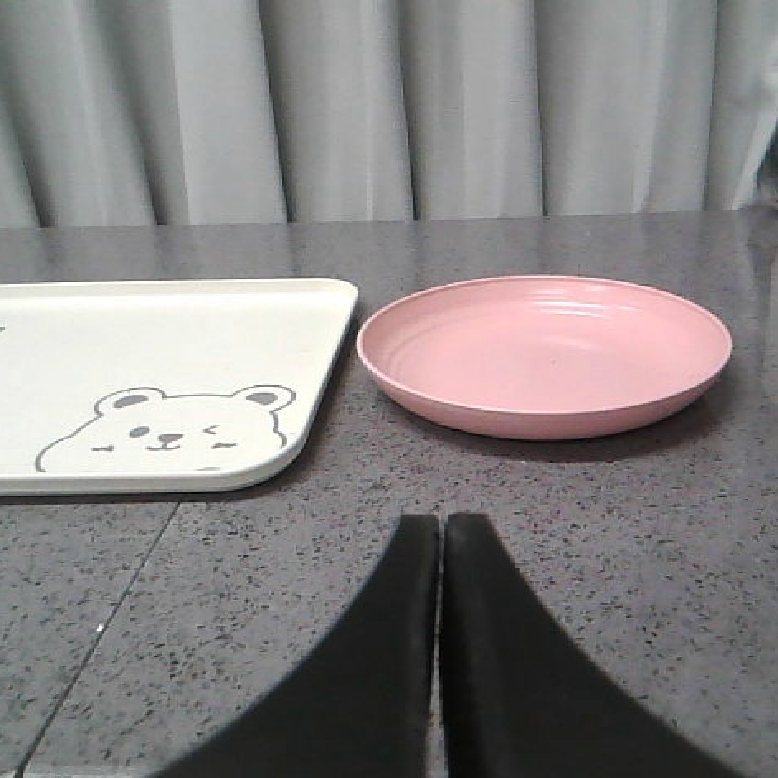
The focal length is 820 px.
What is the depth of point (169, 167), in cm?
82.1
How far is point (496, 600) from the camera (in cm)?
9.1
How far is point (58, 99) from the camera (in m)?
0.800
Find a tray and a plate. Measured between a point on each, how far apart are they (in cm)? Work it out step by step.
Tray: at (123, 387), depth ≈ 45.4 cm
Plate: at (512, 355), depth ≈ 47.1 cm
Gap in the image plane ≈ 21.7 cm
Depth gap = 47.1 - 45.4 = 1.7 cm
Straight-line distance = √(gap in the image plane² + depth gap²) = √(21.7² + 1.7²) = 21.8 cm
